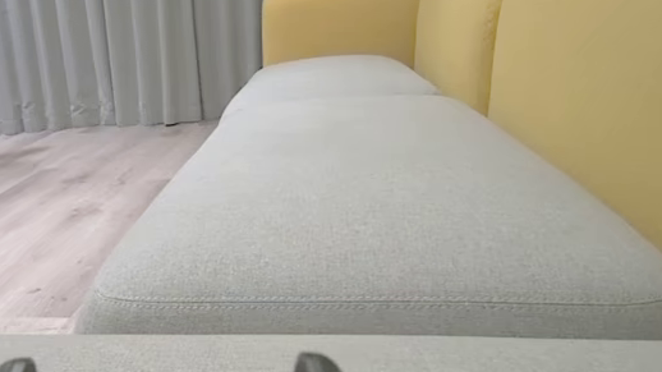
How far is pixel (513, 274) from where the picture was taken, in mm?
It's roughly 599 mm from the lens.
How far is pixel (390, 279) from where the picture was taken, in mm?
It's roughly 590 mm from the lens.
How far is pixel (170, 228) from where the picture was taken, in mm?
It's roughly 683 mm from the lens.
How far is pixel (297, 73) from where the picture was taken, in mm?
It's roughly 2146 mm from the lens.
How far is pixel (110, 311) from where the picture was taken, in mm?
It's roughly 576 mm from the lens.
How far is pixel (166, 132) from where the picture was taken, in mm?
It's roughly 3270 mm from the lens.
